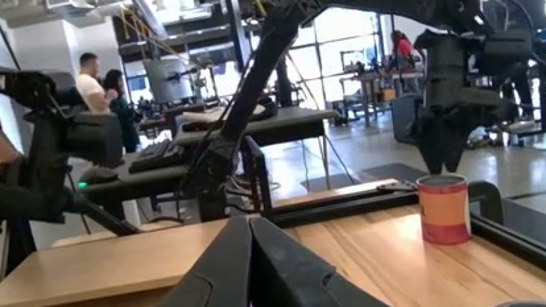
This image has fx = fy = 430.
how far point (491, 233) from point (106, 11)
(A) 261 centimetres
(B) 1071 centimetres
(C) 529 centimetres
Answer: C
What's the z-distance of point (521, 206) from the camera?
(A) 296 centimetres
(B) 550 centimetres
(C) 159 centimetres
Answer: A
Which of these is closer to the viewer: point (24, 83) or point (491, 233)?
(A) point (24, 83)
(B) point (491, 233)
Answer: A
Any idea how far point (24, 83) is from point (89, 294)?
(A) 20 centimetres
(B) 41 centimetres
(C) 58 centimetres
(D) 28 centimetres
Answer: D
